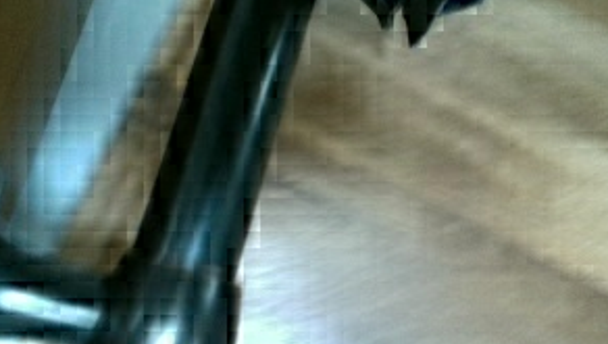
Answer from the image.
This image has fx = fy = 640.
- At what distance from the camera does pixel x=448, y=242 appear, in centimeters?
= 21.1
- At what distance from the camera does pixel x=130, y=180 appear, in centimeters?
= 19.0
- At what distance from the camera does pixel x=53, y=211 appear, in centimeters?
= 18.3
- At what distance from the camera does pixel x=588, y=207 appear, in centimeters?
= 22.1
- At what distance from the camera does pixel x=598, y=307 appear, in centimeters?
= 21.6
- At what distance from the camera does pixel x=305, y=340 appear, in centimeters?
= 19.8
